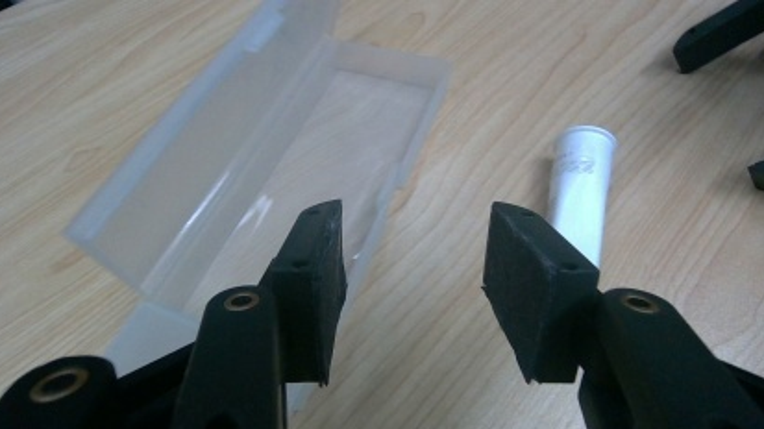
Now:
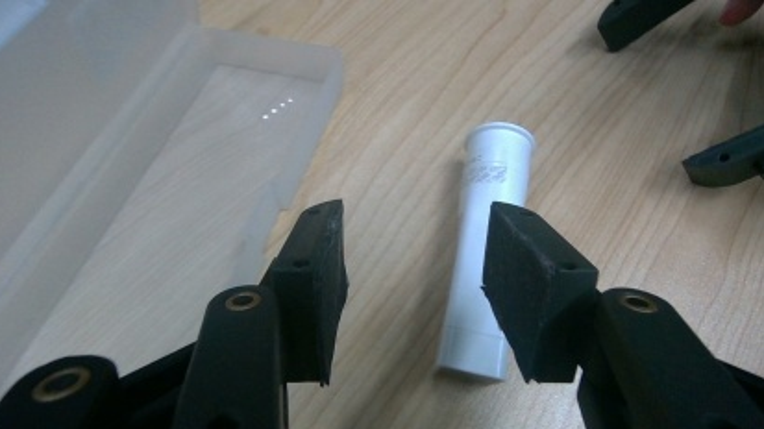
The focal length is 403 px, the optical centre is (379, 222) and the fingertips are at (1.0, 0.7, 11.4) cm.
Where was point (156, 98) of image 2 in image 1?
[295, 95]
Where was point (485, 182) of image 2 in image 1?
[575, 172]
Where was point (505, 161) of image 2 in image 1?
[593, 157]
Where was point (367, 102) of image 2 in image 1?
[465, 106]
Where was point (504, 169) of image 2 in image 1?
[591, 163]
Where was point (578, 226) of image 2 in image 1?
[650, 217]
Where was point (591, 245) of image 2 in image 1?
[660, 234]
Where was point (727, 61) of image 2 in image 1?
out of view
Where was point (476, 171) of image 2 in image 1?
[567, 163]
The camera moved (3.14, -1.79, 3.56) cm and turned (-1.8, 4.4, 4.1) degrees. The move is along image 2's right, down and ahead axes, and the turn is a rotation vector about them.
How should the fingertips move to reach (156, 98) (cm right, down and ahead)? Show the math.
Same point in image 1: (295, 95)
Lens distortion: small
Corrected for the turn = (295, 95) rotated by (1.8, -4.4, -4.1) degrees = (251, 86)
Shift in x = 251 - 156 = 95 px
Pixels from centre = 251 - 379 = -128 px
Depth = (focal length * move right - pixels from centre * move ahead) / shift = (403 * 3.14 - (-128) * 3.56) / 95 = (1265.42 - (-455.68)) / 95 = 1721.1 / 95 = 18.1 cm
Right of the camera = (x - centre x) * depth / focal length = (156 - 379) * 18.1 / 403 = -10.0 cm
Down from the camera = (y - centre y) * depth / focal length = (98 - 222) * 18.1 / 403 = -5.6 cm
Offset = (right, down, depth) - fingertips = (-10.0, -5.6, 18.1) - (1.0, 0.7, 11.4) = (-11.0, -6.3, 6.7) cm
If I closed now, would that point be between the fingertips? no
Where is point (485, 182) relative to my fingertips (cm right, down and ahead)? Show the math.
Same point in image 1: (575, 172)
Lens distortion: small
Corrected for the turn = (575, 172) rotated by (1.8, -4.4, -4.1) degrees = (535, 149)
Shift in x = 535 - 485 = 50 px
Pixels from centre = 535 - 379 = 156 px
Depth = (focal length * move right - pixels from centre * move ahead) / shift = (403 * 3.14 - 156 * 3.56) / 50 = (1265.42 - 555.36) / 50 = 710.06 / 50 = 14.2 cm
Right of the camera = (x - centre x) * depth / focal length = (485 - 379) * 14.2 / 403 = 3.7 cm
Down from the camera = (y - centre y) * depth / focal length = (182 - 222) * 14.2 / 403 = -1.4 cm
Offset = (right, down, depth) - fingertips = (3.7, -1.4, 14.2) - (1.0, 0.7, 11.4) = (2.7, -2.1, 2.8) cm
If I closed now, would that point be between the fingertips? no
